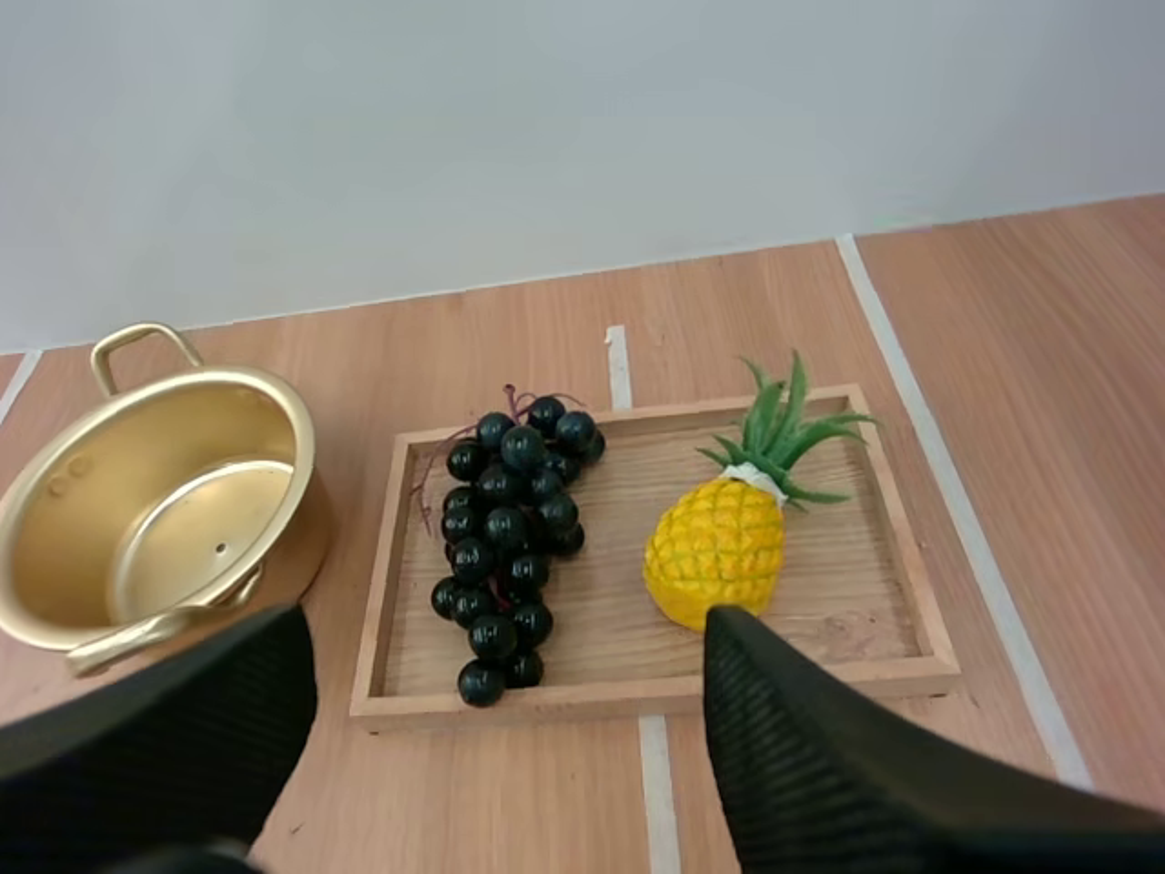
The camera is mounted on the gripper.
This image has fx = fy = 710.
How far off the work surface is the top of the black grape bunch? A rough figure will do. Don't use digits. Three inches
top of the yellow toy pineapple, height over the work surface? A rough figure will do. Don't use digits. Three inches
